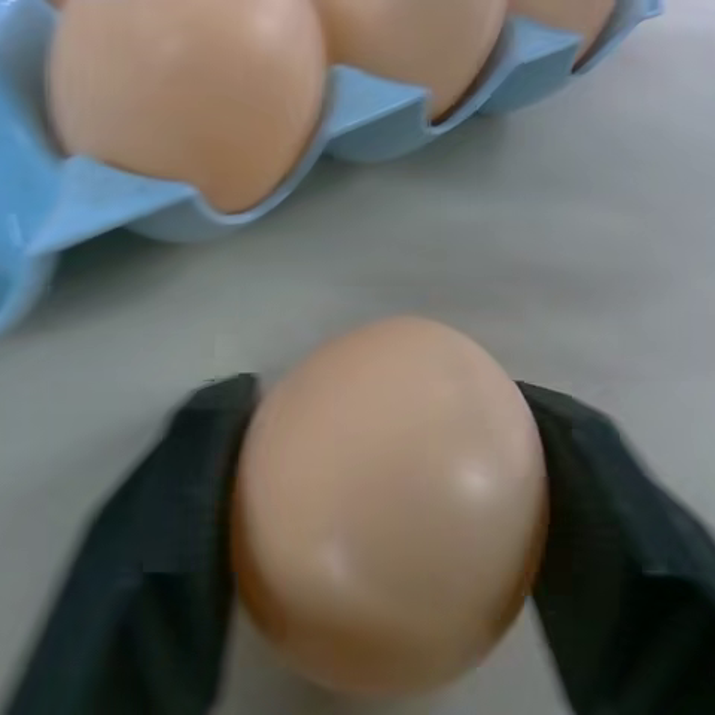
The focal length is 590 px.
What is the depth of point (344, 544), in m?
0.07
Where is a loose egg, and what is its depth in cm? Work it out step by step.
Location: (385, 499)
Edge pixels: (234, 505), (547, 505)
Size in pixels = 547 - 234 = 313 px
Real size: about 3.8 cm
Depth = focal length * real size / size in pixels = 590 * 3.8 / 313 = 7.2 cm
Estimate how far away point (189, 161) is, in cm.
8.3
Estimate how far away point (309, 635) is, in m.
0.07
